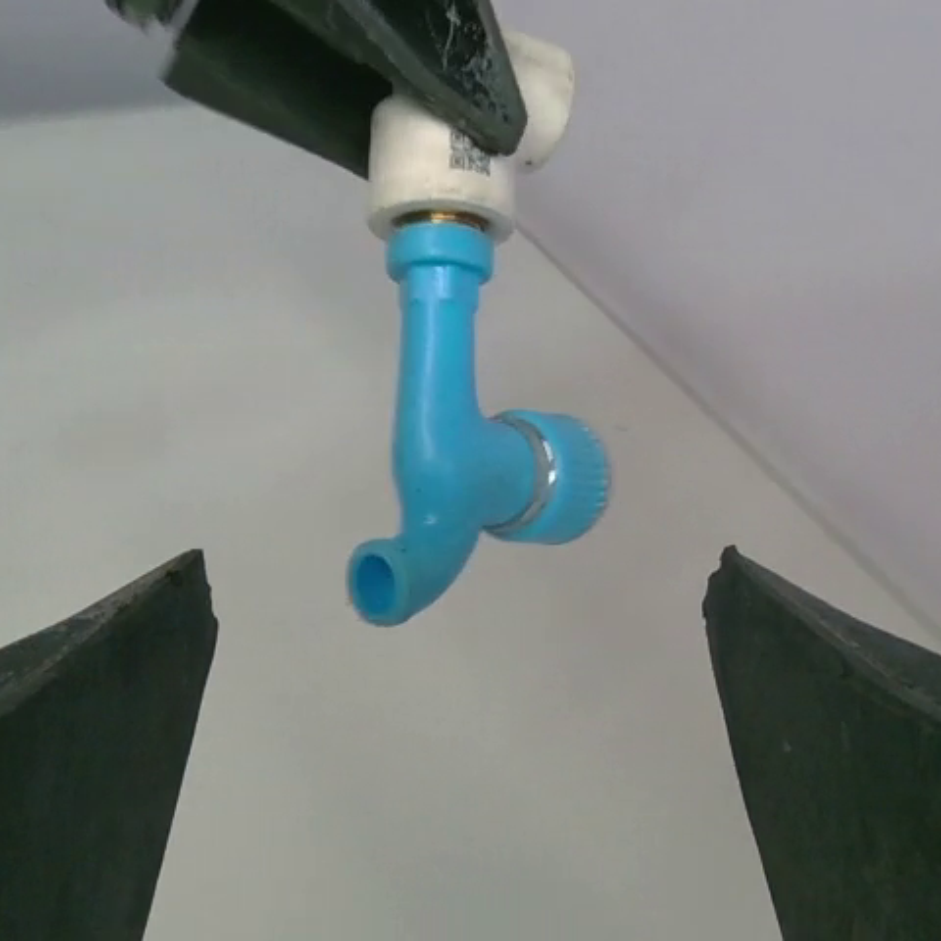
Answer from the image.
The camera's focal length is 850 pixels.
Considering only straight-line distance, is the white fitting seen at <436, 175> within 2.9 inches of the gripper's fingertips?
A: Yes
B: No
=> B: No
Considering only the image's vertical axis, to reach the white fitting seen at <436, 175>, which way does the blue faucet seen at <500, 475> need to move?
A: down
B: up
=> B: up
